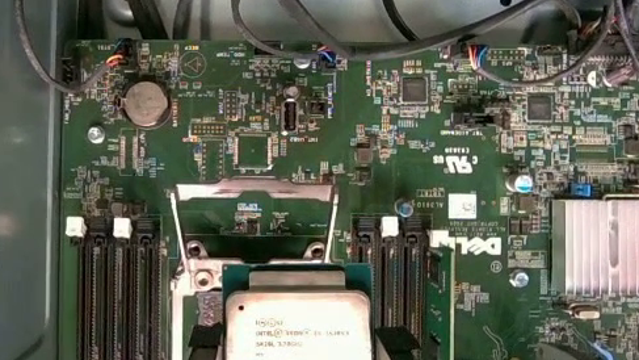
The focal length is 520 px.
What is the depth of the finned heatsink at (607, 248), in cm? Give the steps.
True span ≈ 4.1 cm
Opposite edges: (607, 200), (607, 294)
Span in pixels = 294 - 200 = 94 px
Distance = focal length · true span / span in pixels = 520 · 4.1 / 94 = 22.7 cm
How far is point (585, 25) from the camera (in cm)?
23.8
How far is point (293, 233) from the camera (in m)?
0.237
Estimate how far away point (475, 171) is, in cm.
23.7
